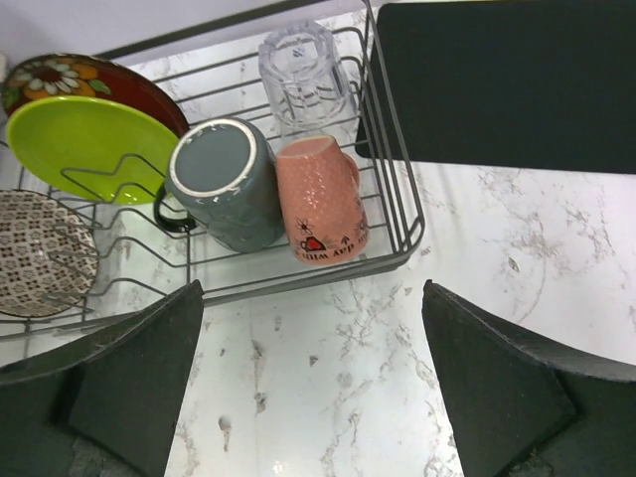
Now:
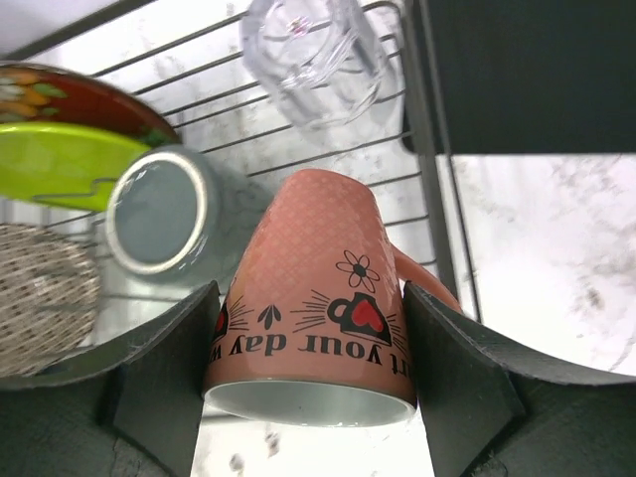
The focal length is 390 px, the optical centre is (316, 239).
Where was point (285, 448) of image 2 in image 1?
[270, 404]
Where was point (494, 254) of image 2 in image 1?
[442, 235]
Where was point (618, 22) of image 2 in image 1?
[511, 94]
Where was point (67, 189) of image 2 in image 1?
[100, 165]
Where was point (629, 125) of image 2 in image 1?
[524, 153]
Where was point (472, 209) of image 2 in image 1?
[425, 204]
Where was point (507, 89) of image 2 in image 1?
[446, 128]
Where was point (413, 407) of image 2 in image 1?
moved
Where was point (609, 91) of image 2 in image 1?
[510, 133]
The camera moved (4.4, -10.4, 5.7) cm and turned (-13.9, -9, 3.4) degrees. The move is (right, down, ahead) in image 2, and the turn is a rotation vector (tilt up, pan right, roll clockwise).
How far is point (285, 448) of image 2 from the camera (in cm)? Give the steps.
Same point in image 1: (270, 404)
Lens distortion: small
Without the rotation = (270, 404) rotated by (13.9, 9, -3.4) degrees = (339, 301)
Disparity in y = 301 - 448 = -147 px
Pixels from centre = 301 - 239 = 62 px
Depth = (focal length * move down - pixels from centre * move ahead) / disparity = (390 * (-10.4) - 62 * 5.7) / (-147) = (-4056 - 353.4) / (-147) = -4409.4 / (-147) = 30.0 cm
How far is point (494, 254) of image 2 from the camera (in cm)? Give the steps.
Same point in image 1: (442, 235)
Lens distortion: small
Without the rotation = (442, 235) rotated by (13.9, 9, -3.4) degrees = (517, 124)
Disparity in y = 124 - 254 = -130 px
Pixels from centre = 124 - 239 = -115 px
Depth = (focal length * move down - pixels from centre * move ahead) / disparity = (390 * (-10.4) - (-115) * 5.7) / (-130) = (-4056 - (-655.5)) / (-130) = -3400.5 / (-130) = 26.2 cm
